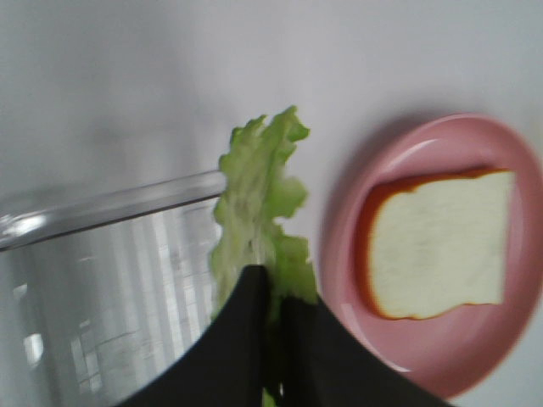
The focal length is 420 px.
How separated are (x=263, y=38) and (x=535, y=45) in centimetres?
25.6

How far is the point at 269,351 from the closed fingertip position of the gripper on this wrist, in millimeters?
24

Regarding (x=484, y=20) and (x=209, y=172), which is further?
(x=484, y=20)

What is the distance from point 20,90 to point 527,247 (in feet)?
1.25

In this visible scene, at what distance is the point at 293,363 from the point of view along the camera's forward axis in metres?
0.08

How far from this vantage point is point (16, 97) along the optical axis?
0.697ft

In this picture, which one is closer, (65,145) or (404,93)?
(65,145)

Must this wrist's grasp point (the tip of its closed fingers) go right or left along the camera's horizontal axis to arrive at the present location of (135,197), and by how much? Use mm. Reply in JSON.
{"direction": "left", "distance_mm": 76}

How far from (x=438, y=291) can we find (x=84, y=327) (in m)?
0.24

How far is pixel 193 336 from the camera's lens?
0.842ft

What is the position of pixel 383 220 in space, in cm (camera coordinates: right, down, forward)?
(7.7, 2.4, 28.4)

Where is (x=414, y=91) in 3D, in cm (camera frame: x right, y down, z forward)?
(10.8, -7.0, 31.4)

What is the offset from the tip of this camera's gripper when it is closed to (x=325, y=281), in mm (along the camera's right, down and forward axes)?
(39, 36, 173)

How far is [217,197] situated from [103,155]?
6.9 centimetres

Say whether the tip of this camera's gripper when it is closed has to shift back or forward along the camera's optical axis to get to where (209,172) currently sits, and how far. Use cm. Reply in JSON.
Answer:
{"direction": "forward", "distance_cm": 13.4}

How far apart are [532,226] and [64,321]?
0.35m

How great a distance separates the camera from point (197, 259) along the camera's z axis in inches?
10.03

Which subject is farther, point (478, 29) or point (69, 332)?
point (478, 29)

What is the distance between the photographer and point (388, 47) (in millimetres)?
302

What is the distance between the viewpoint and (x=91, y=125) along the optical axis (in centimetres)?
22.7

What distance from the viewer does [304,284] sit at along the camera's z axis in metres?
0.10

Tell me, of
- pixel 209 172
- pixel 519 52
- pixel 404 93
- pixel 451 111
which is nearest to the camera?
pixel 209 172

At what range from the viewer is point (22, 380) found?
221 millimetres

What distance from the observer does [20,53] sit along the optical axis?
0.21m

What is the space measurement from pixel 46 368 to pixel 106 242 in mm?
72

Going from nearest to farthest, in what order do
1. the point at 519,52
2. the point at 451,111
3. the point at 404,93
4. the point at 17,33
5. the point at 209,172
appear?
the point at 17,33 → the point at 209,172 → the point at 404,93 → the point at 451,111 → the point at 519,52

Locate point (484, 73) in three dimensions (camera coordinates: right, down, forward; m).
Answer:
(0.174, -0.090, 0.342)
